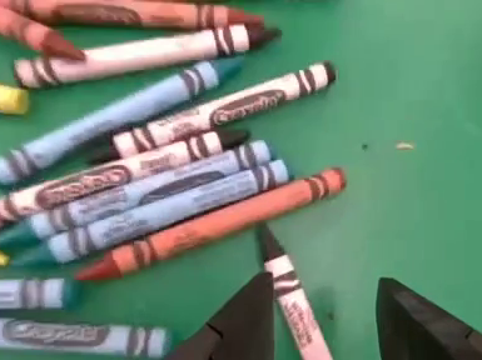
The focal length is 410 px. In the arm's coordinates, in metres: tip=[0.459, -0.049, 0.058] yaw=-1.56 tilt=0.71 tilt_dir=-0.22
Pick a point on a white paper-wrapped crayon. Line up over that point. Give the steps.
White paper-wrapped crayon: at (309, 338)
Spot straight below the gripper: (303, 307)
Gap right in the image ≈ 0.002 m
Gap up in the image ≈ -0.009 m
Image right, in the arm's axes = (cos(yaw), sin(yaw)) = (cos(-1.56), sin(-1.56)) = (0.011, -1.000)
Image up, in the arm's axes = (-sin(yaw), cos(yaw)) = (1.000, 0.011)
Move = gap right * image right + gap up * image up = 0.002 * (0.011, -1.000) + (-0.009) * (1.000, 0.011) = (-0.009, -0.002) m
Target = tip + move = (0.459, -0.049) + (-0.009, -0.002) = (0.450, -0.051) m
Distance to move = sqrt((-0.009)^2 + (-0.002)^2) = 0.009 m
Lined up already (within 0.02 m)? 0.009 < 0.02, so yes
